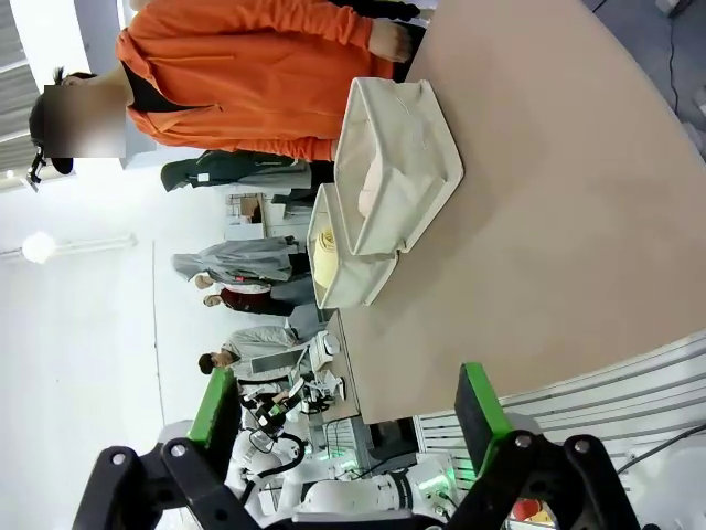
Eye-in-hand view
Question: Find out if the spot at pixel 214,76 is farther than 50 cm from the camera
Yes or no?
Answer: yes

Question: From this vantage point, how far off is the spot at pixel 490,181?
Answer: Somewhere near 52.0 cm.

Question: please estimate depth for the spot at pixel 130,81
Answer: The depth is 81.7 cm.

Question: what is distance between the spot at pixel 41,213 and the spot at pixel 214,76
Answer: Best guess: 500.4 cm.

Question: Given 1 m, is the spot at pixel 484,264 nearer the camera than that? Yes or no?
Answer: yes

